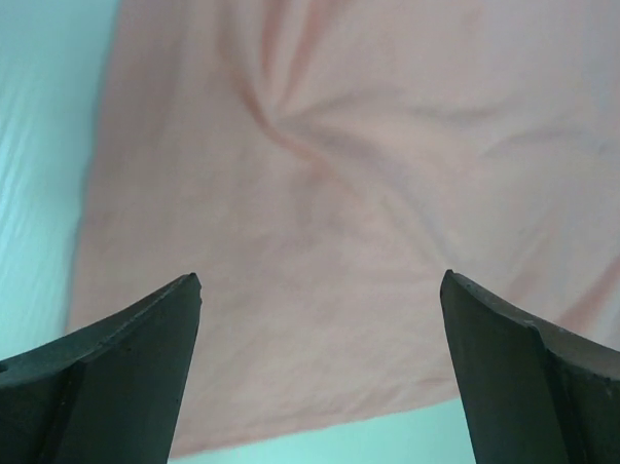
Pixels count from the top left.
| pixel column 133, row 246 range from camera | 22.1 cm |
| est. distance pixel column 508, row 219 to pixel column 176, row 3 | 28.0 cm |
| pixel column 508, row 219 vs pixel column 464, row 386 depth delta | 22.5 cm |
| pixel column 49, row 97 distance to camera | 19.4 cm |
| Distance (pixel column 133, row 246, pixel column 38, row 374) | 15.7 cm |
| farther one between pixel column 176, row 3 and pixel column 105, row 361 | pixel column 176, row 3 |
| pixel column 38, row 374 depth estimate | 7.1 cm |
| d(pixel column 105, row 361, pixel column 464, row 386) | 9.3 cm |
